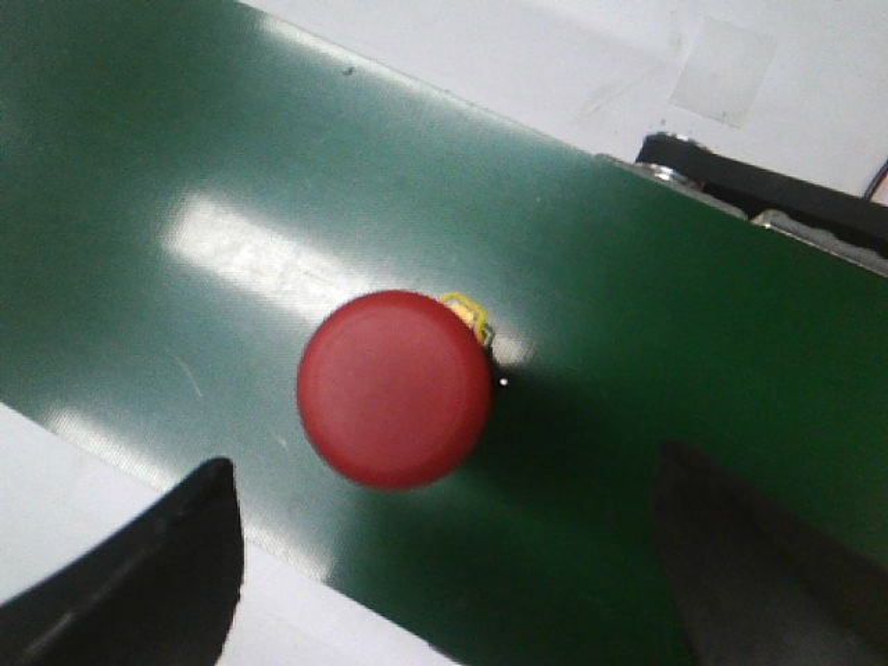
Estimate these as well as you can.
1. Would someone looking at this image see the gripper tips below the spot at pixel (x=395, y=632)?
No.
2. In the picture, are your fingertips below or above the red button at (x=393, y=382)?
Below.
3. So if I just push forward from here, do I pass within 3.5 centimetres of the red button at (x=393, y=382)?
Yes.
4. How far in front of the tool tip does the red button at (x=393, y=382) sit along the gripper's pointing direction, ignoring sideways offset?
10 millimetres.
